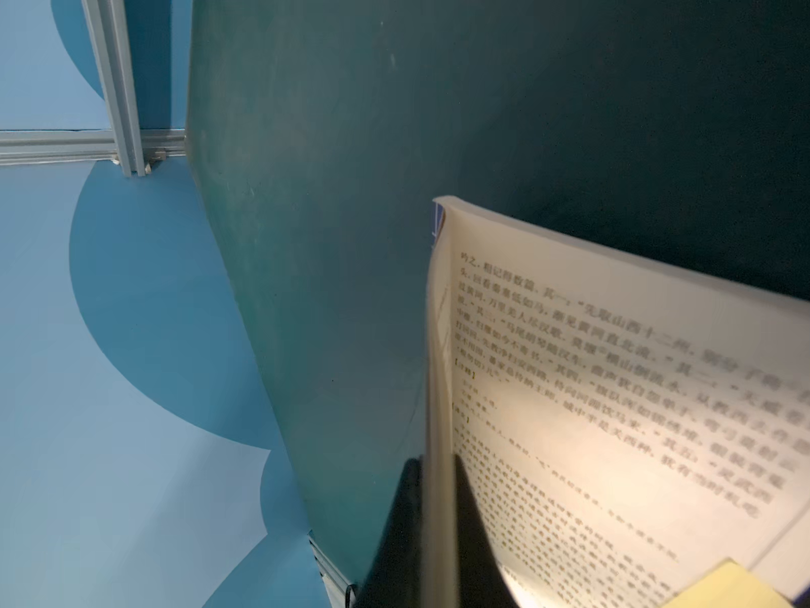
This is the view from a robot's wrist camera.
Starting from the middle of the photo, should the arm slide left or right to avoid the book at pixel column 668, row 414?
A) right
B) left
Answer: B) left
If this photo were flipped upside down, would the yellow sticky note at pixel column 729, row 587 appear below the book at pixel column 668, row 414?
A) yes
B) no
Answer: B) no
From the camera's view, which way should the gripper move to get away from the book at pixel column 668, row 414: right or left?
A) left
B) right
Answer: A) left
